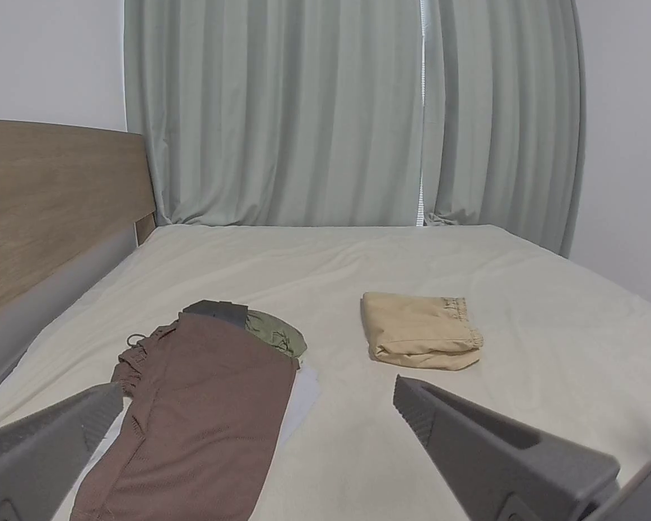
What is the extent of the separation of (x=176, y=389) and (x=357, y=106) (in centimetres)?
143.2

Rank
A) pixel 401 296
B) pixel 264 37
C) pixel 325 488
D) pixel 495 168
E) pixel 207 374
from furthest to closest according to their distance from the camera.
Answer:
pixel 495 168 > pixel 264 37 > pixel 401 296 > pixel 207 374 > pixel 325 488

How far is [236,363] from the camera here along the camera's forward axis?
1.447 feet

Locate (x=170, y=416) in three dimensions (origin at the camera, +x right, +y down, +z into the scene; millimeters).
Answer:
(-192, 212, 320)

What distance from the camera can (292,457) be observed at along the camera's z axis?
348 mm

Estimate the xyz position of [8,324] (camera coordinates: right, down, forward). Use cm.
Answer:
(-62.1, 14.8, 35.7)

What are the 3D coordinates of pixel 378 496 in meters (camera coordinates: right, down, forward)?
(0.080, 0.287, 0.309)

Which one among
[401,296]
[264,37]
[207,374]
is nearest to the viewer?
[207,374]

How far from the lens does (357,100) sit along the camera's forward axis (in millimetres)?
1345

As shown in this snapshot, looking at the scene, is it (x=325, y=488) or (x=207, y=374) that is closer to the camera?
(x=325, y=488)

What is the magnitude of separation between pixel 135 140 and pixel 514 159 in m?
2.120

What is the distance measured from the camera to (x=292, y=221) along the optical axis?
4.926 ft

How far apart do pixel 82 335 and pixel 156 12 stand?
4.671 ft

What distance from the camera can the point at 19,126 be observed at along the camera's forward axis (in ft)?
1.232

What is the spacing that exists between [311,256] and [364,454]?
0.768 m

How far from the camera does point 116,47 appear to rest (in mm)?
861

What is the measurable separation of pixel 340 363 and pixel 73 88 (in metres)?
1.118

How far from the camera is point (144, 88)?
3.350 feet

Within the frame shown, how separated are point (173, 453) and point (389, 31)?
1.766 meters

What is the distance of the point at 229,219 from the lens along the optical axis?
138.7 cm

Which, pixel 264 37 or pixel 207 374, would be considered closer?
pixel 207 374

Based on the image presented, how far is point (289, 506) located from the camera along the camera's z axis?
0.282 meters

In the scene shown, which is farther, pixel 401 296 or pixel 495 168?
pixel 495 168
